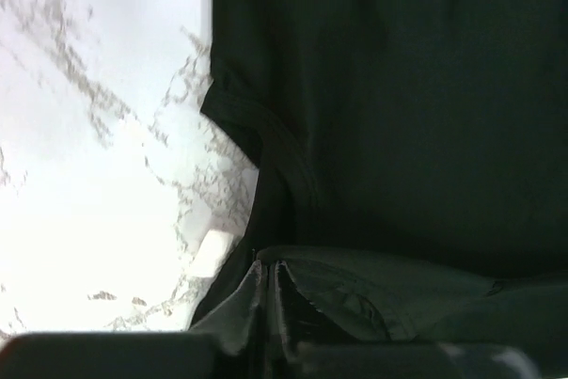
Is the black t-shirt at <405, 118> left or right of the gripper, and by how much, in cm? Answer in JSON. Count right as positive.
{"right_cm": 7.5}
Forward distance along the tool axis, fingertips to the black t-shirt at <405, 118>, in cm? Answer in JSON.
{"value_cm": 9.2}
